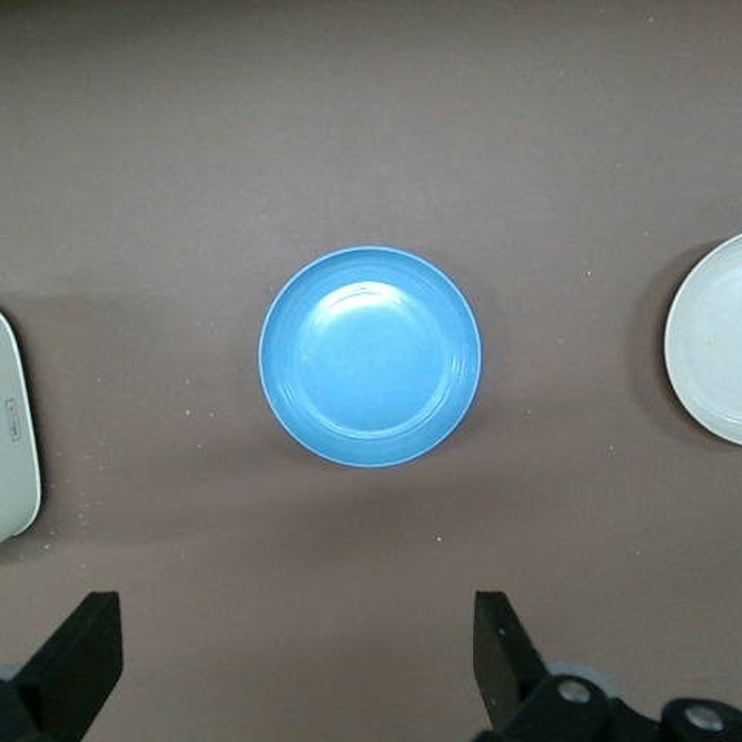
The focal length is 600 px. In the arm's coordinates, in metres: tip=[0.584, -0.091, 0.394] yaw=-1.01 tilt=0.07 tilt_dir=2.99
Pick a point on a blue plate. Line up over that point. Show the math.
Blue plate: pixel (368, 339)
Going straight down, the gripper lands at: (345, 385)
Error right in the image ≈ 0.022 m
Error up in the image ≈ 0.042 m
Image right, in the arm's axes = (cos(yaw), sin(yaw)) = (cos(-1.01), sin(-1.01)) = (0.532, -0.847)
Image up, in the arm's axes = (-sin(yaw), cos(yaw)) = (0.847, 0.532)
Move = error right × image right + error up × image up = 0.022 × (0.532, -0.847) + 0.042 × (0.847, 0.532) = (0.047, 0.004) m
Goal = tip + move = (0.584, -0.091) + (0.047, 0.004) = (0.631, -0.087) m
Length of the move = √(0.047² + 0.004²) = 0.047 m
Lined up to begin with (within 0.02 m)? 0.047 ≥ 0.02, so no
